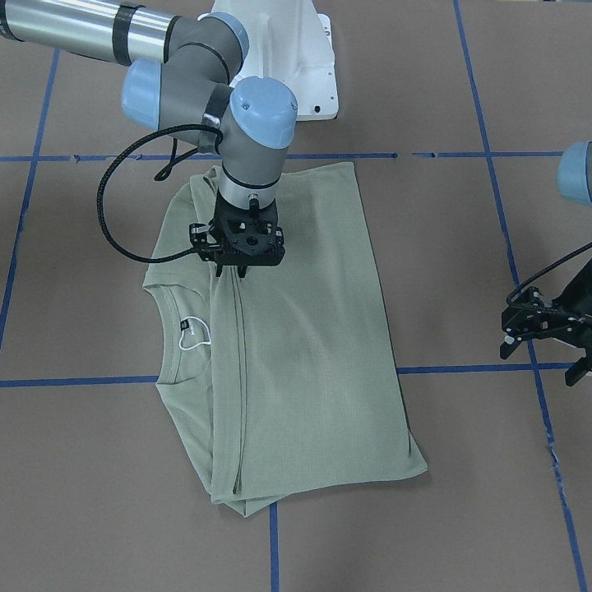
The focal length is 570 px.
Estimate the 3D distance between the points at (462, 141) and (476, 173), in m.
0.07
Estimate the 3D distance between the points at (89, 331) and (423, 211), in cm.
57.1
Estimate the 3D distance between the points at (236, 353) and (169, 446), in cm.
15.9
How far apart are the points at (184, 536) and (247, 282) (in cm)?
37.3
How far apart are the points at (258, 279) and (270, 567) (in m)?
0.41
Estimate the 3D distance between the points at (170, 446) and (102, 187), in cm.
46.1
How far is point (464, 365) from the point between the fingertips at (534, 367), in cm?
14.1
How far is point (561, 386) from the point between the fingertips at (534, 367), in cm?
15.7
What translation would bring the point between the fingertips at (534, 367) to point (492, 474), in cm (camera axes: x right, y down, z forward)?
-3.3, 15.5, 6.2
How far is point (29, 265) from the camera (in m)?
0.89
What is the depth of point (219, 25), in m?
0.72
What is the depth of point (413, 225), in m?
0.95
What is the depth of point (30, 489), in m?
0.75
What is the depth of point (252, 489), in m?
0.75
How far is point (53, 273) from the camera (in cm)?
88.4
